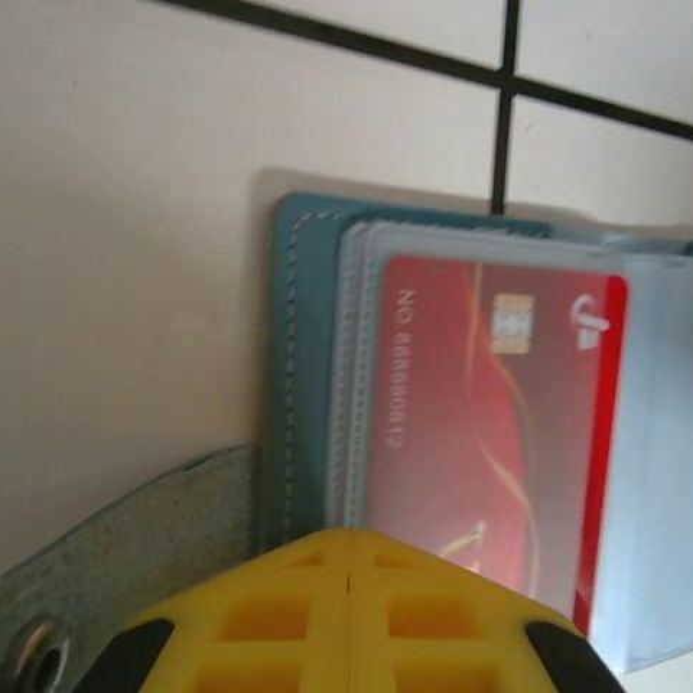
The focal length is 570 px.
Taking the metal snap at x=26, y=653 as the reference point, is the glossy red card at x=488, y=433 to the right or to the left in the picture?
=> right
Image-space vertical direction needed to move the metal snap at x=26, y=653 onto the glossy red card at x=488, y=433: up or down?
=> up
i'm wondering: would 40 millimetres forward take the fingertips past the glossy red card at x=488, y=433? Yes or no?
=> yes
